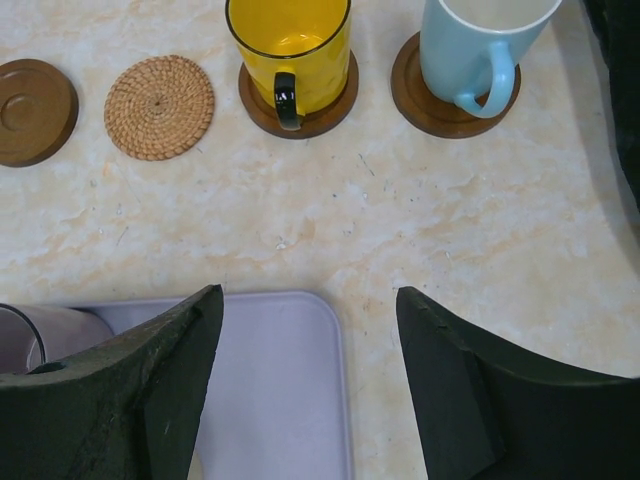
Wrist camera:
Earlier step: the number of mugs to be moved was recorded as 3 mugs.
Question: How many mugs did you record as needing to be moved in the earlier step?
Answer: 3 mugs

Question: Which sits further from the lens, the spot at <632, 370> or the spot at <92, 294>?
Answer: The spot at <92, 294>

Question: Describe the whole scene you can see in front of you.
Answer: A marbled, cream-colored surface holds several round coasters, with a yellow mug and a light blue mug each resting on a brown one. A woven coaster and an empty brown coaster sit to the left of the mugs. Below them is a pale purple-grey tray with another mug at its left, and the two dark gripper fingers reach in from the bottom.

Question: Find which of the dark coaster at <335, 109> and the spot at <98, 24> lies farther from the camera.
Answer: The spot at <98, 24>

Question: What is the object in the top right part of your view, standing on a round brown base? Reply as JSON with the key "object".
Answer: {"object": "light blue mug"}

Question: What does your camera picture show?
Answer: It shows mugs, round coasters and a pale tray on a cream marbled surface, seen from above between two dark gripper fingers.

